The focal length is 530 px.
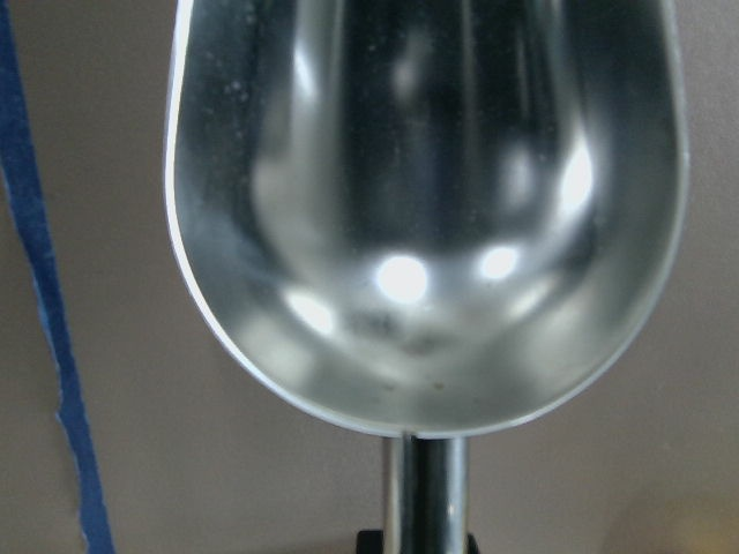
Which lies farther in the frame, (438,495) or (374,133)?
(374,133)

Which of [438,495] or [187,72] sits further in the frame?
[187,72]

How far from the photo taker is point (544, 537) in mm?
222

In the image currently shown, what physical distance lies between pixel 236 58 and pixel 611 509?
221mm

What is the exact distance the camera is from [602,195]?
0.141 meters

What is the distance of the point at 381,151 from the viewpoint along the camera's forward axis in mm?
138

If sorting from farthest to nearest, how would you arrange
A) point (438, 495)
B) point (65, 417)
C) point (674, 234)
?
point (65, 417) > point (674, 234) > point (438, 495)

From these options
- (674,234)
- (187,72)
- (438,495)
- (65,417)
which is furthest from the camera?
(65,417)

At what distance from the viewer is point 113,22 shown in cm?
14.3

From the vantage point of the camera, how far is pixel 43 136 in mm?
150

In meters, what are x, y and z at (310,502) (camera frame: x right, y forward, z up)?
(-0.023, 0.202, -0.086)

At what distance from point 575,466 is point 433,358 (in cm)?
12.4

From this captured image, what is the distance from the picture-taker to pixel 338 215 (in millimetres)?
135

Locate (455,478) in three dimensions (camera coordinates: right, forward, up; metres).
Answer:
(0.018, 0.111, -0.042)

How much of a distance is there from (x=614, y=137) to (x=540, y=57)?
3.0cm

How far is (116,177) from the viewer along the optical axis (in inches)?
6.14

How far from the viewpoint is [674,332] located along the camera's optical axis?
0.197 m

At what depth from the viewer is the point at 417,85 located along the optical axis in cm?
13.9

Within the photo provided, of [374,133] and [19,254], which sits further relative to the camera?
[19,254]

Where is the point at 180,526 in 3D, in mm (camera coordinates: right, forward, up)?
(-71, 199, -94)

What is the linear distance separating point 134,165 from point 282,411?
9.4 cm

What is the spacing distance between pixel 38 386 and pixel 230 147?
0.108 metres

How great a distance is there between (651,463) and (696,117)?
135 mm
